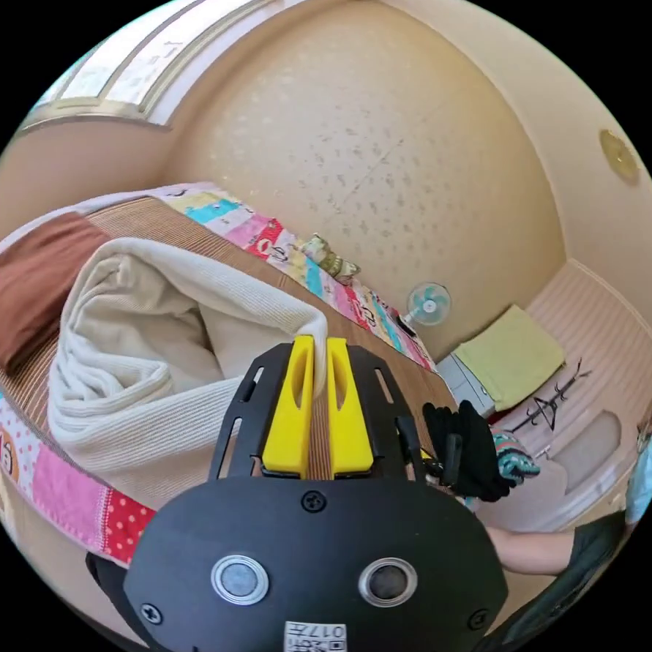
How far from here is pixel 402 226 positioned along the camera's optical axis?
146.0 centimetres

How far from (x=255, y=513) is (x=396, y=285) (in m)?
1.854

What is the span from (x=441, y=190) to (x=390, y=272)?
80.7cm

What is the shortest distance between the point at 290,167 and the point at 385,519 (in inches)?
64.93

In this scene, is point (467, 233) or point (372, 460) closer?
point (372, 460)

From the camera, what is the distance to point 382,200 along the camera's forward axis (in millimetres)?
1350

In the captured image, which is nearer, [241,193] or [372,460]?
[372,460]

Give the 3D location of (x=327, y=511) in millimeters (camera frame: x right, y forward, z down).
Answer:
(1, 41, 48)

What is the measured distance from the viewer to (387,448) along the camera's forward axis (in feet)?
0.207

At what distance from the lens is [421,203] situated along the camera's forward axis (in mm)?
1345

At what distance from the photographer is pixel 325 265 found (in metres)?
1.352

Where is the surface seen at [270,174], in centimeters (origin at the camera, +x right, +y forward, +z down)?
(-37.9, 120.7, -106.2)

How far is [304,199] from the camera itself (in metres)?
1.330

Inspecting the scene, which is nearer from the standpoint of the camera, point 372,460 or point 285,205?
point 372,460

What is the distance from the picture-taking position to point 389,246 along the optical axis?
5.080 feet

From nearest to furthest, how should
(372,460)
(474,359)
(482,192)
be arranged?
(372,460), (482,192), (474,359)

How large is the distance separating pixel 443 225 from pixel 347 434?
1.876 metres

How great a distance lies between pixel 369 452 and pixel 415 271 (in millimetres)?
1850

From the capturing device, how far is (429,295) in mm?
1557

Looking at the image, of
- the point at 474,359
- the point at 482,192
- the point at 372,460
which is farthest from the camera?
the point at 474,359

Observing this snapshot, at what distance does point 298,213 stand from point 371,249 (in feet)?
2.039

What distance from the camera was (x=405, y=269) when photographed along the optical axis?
1.659m

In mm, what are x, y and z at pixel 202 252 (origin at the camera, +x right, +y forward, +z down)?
(-424, 620, -262)
